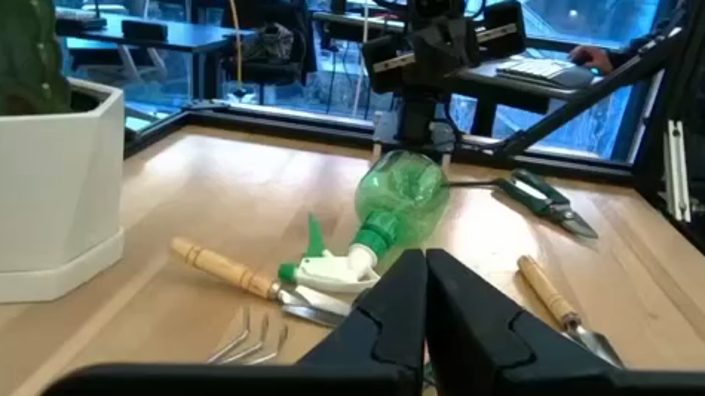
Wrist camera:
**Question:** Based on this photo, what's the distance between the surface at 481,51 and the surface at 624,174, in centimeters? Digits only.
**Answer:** 34.6

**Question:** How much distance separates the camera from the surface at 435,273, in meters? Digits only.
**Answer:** 0.090

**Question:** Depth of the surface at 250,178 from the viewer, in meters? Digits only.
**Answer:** 0.608

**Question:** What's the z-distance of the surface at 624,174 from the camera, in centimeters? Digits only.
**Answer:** 72.1

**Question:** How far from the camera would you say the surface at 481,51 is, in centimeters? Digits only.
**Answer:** 55.3

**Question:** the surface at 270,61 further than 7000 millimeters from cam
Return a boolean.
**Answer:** false

